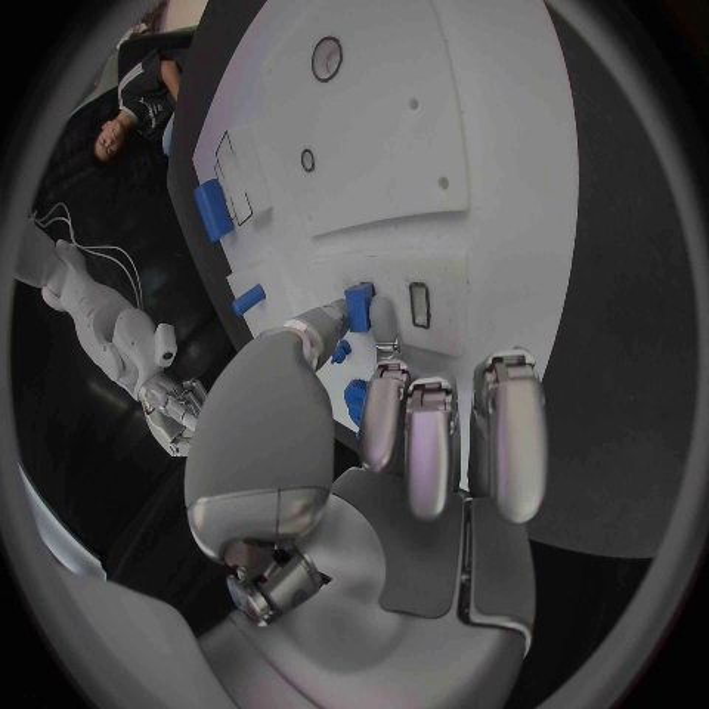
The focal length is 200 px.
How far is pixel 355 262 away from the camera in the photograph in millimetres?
122

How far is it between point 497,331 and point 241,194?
20.9cm

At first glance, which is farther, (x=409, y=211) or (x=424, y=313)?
(x=424, y=313)

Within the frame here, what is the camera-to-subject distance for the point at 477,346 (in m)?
0.11

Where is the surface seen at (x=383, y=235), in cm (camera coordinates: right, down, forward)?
(1.5, -5.7, 11.0)

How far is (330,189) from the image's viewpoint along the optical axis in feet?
0.34

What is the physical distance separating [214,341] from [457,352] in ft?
3.39

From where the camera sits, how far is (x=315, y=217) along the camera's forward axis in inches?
4.79

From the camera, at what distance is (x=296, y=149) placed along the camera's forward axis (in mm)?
102

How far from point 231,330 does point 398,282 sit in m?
0.46

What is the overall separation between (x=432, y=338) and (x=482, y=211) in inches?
2.54

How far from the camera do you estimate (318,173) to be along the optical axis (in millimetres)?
103

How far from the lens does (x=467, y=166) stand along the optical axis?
0.07m

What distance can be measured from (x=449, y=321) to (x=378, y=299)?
43 mm

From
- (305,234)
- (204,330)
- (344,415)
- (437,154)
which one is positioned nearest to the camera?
(437,154)

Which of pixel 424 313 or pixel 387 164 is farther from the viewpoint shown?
pixel 424 313

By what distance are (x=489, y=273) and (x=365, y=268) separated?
7.1 cm

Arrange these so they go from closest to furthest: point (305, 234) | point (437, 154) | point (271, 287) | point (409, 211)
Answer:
point (437, 154) → point (409, 211) → point (305, 234) → point (271, 287)

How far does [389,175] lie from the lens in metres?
0.08

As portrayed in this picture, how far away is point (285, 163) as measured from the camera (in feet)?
0.36

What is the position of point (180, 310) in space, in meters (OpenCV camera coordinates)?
(-0.780, -0.162, 0.674)

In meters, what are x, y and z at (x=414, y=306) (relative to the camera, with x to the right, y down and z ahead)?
(0.033, -0.023, 0.113)

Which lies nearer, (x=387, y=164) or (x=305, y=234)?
(x=387, y=164)
